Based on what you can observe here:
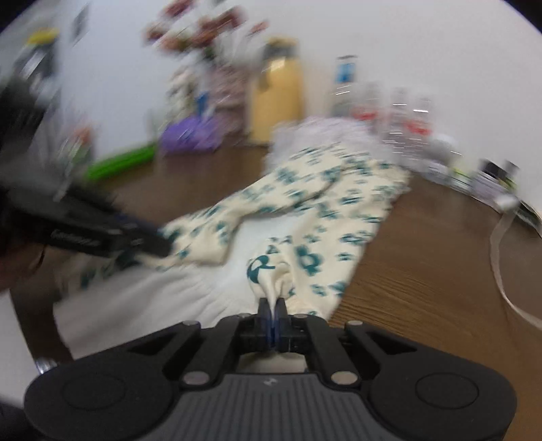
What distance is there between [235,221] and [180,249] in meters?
0.062

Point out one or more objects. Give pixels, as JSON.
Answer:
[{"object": "trousers", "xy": [339, 204]}]

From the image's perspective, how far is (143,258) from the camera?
0.655 ft

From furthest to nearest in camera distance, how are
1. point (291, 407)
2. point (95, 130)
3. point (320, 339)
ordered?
point (95, 130) > point (320, 339) > point (291, 407)

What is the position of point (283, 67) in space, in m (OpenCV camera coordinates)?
(0.037, -0.462, 0.541)

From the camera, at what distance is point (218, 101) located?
684 millimetres

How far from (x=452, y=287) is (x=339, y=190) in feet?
0.637

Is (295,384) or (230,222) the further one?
(230,222)

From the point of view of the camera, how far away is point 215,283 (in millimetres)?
175

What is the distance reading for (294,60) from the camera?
548 millimetres

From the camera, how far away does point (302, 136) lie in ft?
1.434

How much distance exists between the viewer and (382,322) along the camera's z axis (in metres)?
0.171

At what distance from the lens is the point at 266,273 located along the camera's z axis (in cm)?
17.0

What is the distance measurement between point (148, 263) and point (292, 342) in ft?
0.519

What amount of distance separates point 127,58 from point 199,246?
148.0cm

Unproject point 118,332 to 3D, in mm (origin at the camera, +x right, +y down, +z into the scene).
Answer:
(-97, 57, 132)

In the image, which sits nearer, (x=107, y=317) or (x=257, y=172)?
(x=107, y=317)

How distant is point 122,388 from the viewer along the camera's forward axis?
1.77 inches
